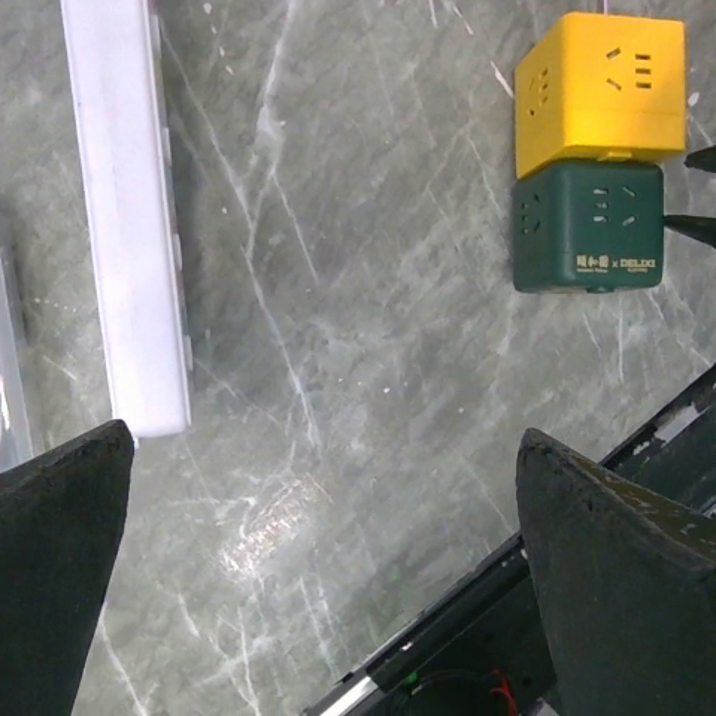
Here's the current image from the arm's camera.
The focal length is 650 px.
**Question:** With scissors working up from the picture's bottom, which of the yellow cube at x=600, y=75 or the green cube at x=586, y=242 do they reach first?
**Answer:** the green cube

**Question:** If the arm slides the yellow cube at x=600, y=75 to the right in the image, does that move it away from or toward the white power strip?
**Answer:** away from

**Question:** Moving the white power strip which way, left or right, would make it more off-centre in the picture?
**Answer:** left

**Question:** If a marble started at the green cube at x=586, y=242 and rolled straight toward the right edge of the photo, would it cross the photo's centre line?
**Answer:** no

